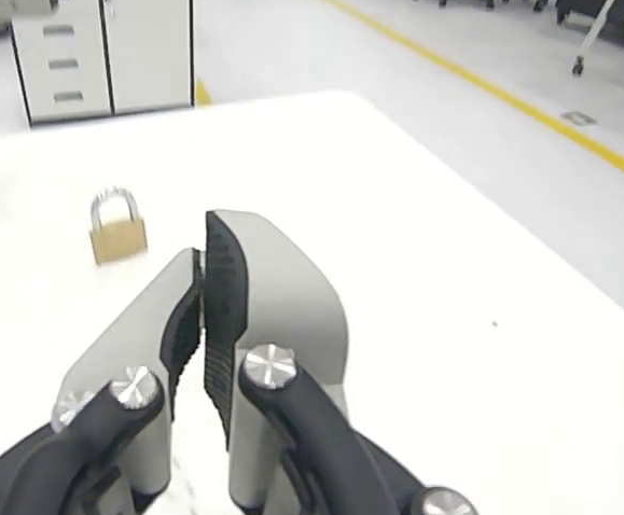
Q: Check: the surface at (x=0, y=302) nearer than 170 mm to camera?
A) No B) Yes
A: A
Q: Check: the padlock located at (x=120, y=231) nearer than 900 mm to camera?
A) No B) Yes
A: B
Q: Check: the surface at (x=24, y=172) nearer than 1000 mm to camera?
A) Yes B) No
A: A
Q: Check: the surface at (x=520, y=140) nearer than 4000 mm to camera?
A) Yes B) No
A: A
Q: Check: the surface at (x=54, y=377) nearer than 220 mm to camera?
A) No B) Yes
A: A
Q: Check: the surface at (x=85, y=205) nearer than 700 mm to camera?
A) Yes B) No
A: A
